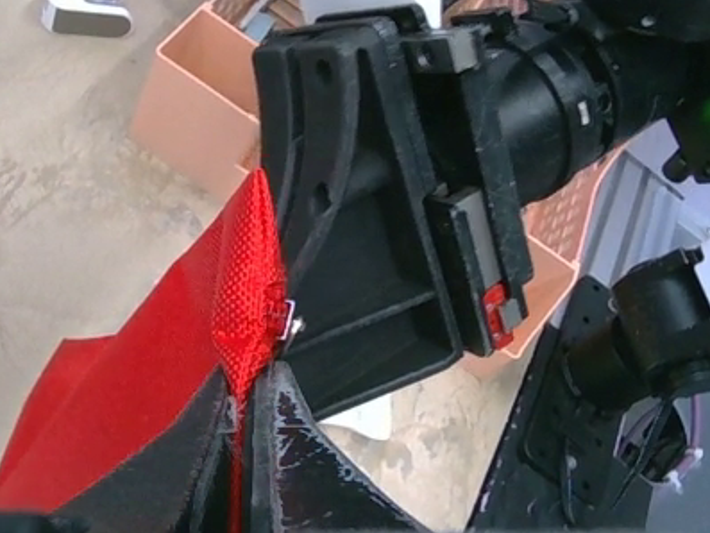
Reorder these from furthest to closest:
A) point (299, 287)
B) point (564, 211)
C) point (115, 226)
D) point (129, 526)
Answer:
point (564, 211) > point (115, 226) > point (299, 287) > point (129, 526)

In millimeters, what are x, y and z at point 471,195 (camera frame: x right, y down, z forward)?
(31, -19, 211)

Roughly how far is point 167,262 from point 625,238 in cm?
45.9

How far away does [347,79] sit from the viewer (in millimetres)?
191

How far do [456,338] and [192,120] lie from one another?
1.118 ft

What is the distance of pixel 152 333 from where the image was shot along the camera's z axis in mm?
180

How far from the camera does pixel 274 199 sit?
22.3 cm

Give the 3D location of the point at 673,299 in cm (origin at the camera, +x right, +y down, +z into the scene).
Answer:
(20.6, 2.1, 51.7)

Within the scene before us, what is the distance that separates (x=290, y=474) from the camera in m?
0.093

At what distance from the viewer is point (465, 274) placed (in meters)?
0.214

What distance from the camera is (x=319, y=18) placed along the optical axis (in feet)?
0.724

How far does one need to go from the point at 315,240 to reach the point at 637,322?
39.2cm

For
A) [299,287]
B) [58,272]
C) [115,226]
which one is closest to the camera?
[299,287]

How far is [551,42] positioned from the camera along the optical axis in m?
0.238

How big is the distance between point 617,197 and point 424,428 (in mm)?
371

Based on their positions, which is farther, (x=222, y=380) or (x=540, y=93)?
(x=540, y=93)

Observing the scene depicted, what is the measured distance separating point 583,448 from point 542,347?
8.1cm

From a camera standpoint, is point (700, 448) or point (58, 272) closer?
point (58, 272)

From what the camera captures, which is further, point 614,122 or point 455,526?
point 455,526

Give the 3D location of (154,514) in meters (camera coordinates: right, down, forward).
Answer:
(-0.021, 0.026, 0.079)

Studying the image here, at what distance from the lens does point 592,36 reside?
0.240 meters

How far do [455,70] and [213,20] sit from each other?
1.235ft

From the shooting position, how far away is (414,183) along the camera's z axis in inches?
8.20
